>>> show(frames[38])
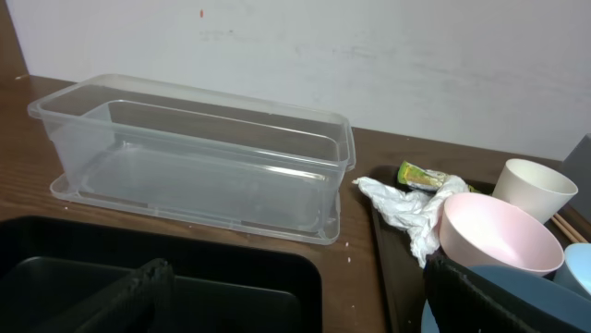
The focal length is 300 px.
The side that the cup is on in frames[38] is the right.
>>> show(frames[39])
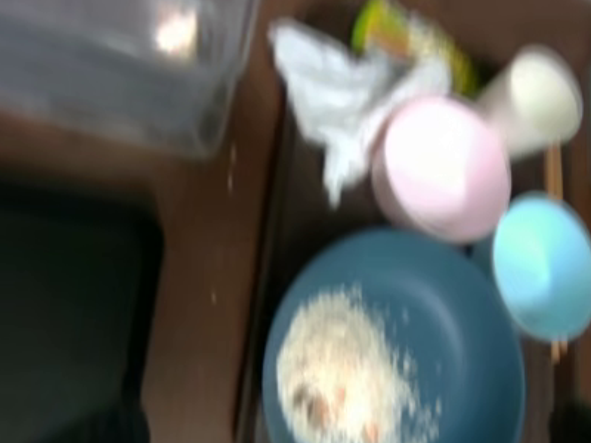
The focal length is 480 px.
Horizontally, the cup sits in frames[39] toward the right.
